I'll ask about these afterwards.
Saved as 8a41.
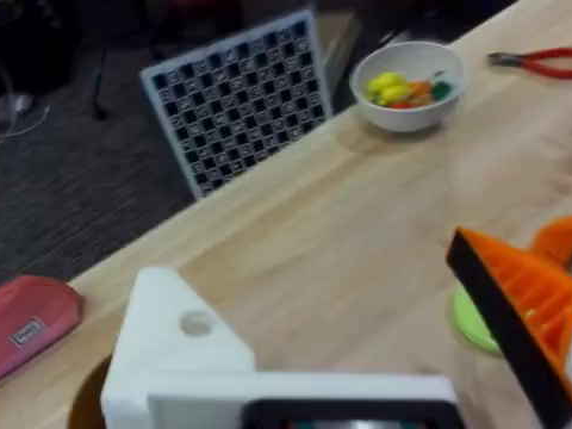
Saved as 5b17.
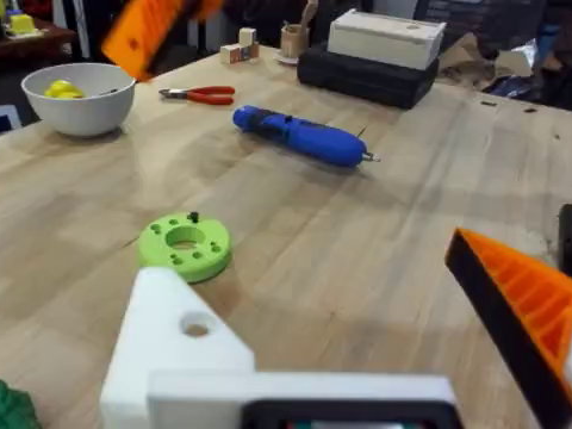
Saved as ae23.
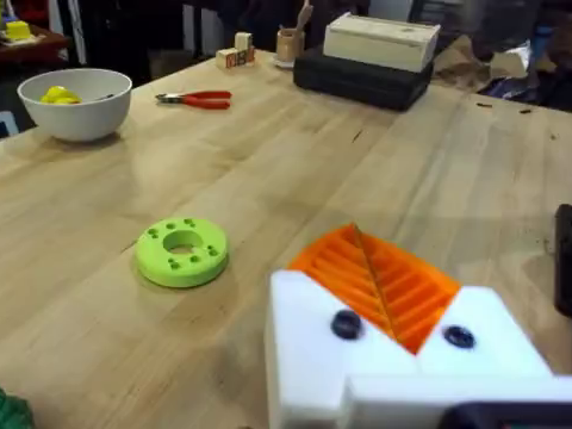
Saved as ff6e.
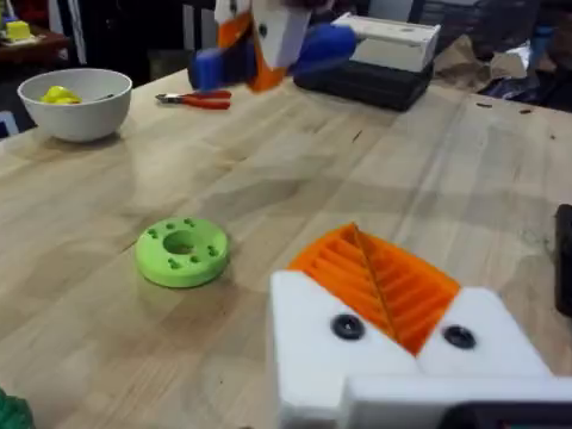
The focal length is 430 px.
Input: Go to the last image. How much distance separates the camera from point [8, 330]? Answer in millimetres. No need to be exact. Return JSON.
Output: {"answer_mm": 333}
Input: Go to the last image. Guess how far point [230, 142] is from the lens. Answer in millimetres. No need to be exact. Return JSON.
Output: {"answer_mm": 643}
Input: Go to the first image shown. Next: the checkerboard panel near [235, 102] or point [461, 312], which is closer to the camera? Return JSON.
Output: {"answer": "point [461, 312]"}
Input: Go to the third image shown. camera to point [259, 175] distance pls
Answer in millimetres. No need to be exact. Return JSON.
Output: {"answer_mm": 569}
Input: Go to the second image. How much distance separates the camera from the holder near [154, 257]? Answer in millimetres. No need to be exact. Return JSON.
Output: {"answer_mm": 386}
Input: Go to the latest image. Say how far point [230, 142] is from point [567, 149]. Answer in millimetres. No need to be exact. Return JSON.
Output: {"answer_mm": 522}
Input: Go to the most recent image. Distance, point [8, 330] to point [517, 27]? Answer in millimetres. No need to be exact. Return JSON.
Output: {"answer_mm": 1334}
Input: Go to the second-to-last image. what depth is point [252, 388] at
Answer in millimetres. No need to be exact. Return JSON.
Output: {"answer_mm": 316}
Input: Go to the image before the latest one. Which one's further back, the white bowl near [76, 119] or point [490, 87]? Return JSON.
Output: {"answer": "point [490, 87]"}
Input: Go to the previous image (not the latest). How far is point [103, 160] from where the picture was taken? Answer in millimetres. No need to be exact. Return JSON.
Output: {"answer_mm": 569}
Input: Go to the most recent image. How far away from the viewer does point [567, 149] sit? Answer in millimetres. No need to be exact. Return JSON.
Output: {"answer_mm": 711}
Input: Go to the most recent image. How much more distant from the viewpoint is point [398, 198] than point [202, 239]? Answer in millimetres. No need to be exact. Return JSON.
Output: {"answer_mm": 129}
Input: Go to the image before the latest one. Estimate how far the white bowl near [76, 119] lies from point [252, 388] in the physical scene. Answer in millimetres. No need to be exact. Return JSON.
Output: {"answer_mm": 422}
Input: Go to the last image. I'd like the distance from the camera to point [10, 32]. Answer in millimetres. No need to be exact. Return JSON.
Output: {"answer_mm": 1382}
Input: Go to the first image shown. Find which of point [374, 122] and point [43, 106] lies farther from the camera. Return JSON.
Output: {"answer": "point [43, 106]"}
